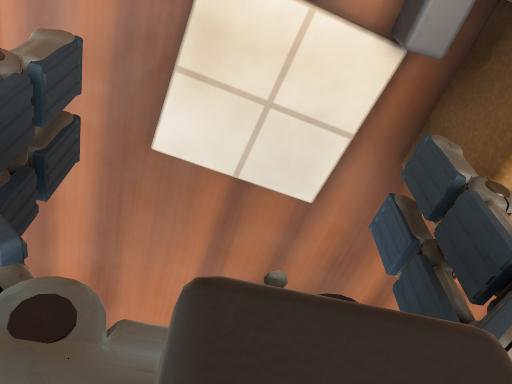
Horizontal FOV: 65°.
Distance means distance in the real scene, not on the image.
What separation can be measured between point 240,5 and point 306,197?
4.41 inches

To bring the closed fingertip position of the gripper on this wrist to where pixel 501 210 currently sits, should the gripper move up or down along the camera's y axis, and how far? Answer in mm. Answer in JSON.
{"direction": "down", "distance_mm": 22}

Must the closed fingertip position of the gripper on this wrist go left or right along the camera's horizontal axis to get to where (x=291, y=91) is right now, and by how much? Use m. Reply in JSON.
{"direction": "right", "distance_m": 0.021}

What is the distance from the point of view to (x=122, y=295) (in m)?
0.305

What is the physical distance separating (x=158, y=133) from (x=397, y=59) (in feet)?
0.411

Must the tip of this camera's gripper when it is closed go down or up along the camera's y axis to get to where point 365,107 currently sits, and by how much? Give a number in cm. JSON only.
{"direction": "up", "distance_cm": 2.6}

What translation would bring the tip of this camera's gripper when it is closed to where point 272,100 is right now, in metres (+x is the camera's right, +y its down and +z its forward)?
(0.011, -0.029, 0.053)

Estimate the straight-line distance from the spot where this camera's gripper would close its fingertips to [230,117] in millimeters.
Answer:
63

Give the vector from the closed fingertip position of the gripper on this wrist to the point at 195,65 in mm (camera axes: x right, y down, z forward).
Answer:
(-26, -43, 42)

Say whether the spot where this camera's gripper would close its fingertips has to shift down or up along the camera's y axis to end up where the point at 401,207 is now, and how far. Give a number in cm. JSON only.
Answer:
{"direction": "down", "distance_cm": 2.3}

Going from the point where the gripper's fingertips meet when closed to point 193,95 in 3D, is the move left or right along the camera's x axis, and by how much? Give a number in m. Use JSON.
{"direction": "left", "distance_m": 0.028}

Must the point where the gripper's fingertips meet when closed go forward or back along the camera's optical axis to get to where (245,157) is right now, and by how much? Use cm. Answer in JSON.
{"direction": "forward", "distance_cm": 7.3}

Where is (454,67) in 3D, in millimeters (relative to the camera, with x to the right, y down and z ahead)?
(99, -62, 199)

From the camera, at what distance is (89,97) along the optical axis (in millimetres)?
210

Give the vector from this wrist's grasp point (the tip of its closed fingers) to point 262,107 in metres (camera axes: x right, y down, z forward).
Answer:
(0.006, -0.026, 0.055)

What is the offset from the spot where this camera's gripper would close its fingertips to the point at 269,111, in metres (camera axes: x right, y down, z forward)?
(0.010, -0.024, 0.056)

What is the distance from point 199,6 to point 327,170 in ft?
0.354

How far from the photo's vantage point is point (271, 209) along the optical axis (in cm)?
25.4

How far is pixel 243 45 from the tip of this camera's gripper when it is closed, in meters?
0.063

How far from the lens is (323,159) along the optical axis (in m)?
0.222
